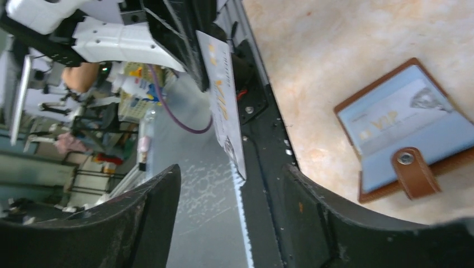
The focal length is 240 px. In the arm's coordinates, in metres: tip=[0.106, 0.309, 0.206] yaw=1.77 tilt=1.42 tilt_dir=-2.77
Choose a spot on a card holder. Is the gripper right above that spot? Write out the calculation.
Card holder: at (417, 173)
Where the gripper would land: (362, 208)
Offset right in the image ≈ 0.073 m
Offset up in the image ≈ 0.007 m
Image right, in the arm's axes = (cos(yaw), sin(yaw)) = (cos(1.77), sin(1.77)) = (-0.198, 0.980)
Image up, in the arm's axes = (-sin(yaw), cos(yaw)) = (-0.980, -0.198)
Move = offset right · image right + offset up · image up = 0.073 · (-0.198, 0.980) + 0.007 · (-0.980, -0.198) = (-0.021, 0.070) m
New position = tip + move = (0.106, 0.309) + (-0.021, 0.070) = (0.085, 0.379) m
Distance to move = √((-0.021)² + 0.070²) = 0.073 m
Lined up (within 0.02 m)? 0.073 ≥ 0.02, so no
